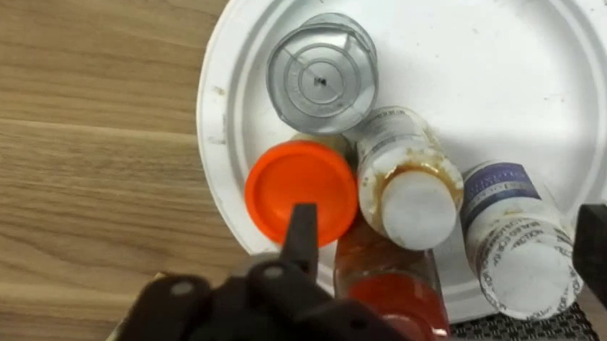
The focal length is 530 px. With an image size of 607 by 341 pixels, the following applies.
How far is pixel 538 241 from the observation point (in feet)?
0.643

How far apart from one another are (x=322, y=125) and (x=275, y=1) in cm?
7.2

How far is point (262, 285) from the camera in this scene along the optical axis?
11.4cm

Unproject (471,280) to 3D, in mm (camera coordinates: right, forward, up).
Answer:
(93, 286, -61)

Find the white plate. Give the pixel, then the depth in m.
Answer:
(520,56), 0.250 m

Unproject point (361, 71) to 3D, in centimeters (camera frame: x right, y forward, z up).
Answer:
(2.2, 20.3, 3.8)

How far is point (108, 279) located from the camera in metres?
0.333

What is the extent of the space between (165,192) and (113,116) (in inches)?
1.96

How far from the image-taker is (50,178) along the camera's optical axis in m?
0.314

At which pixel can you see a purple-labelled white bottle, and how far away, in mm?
[524, 265], 199 mm

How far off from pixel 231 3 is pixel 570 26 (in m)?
0.157

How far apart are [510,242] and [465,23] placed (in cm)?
11.2

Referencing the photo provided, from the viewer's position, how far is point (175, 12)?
27.1 centimetres

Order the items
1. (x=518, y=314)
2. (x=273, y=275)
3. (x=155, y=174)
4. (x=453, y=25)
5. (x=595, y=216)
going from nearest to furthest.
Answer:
1. (x=273, y=275)
2. (x=595, y=216)
3. (x=518, y=314)
4. (x=453, y=25)
5. (x=155, y=174)

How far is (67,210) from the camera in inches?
12.60

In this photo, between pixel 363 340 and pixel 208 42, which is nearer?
pixel 363 340

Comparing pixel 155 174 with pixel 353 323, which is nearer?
pixel 353 323

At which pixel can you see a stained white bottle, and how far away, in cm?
(419, 208), 18.5 cm

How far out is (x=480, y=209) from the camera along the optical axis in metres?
0.228

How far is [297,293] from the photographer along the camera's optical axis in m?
0.110

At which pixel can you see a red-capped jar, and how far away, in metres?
(391, 294), 0.194 metres

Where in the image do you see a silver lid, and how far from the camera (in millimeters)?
(323, 79), 205 millimeters
